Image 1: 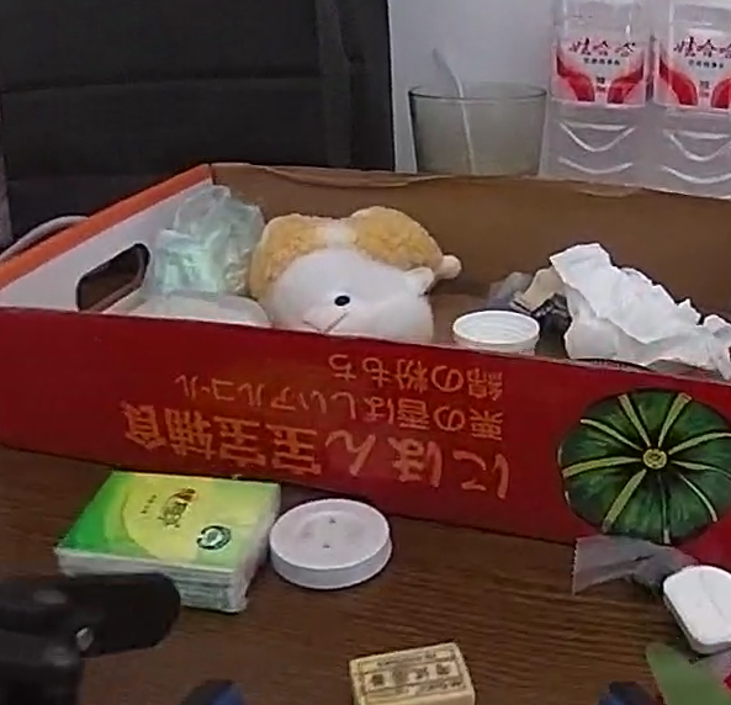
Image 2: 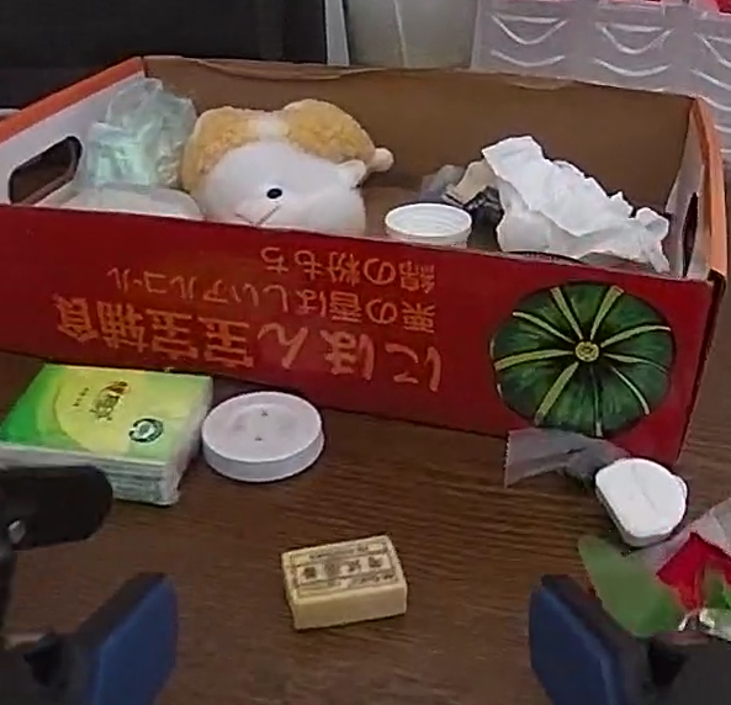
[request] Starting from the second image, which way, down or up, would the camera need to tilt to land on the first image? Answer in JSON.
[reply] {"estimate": "up"}
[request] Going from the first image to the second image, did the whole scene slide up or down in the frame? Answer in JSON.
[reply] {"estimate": "up"}
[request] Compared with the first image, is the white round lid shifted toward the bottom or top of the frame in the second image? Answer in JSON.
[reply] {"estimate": "top"}
